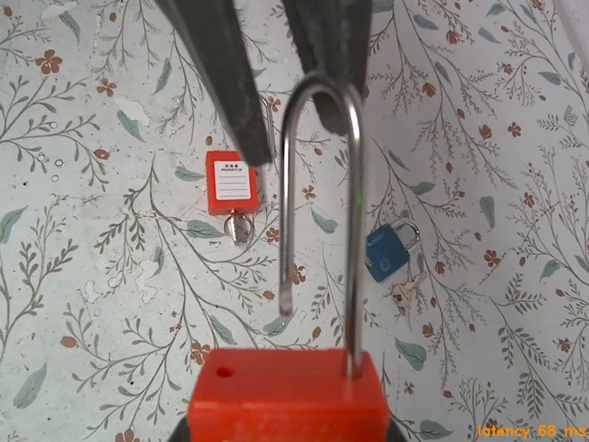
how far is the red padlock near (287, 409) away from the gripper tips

2.8 centimeters

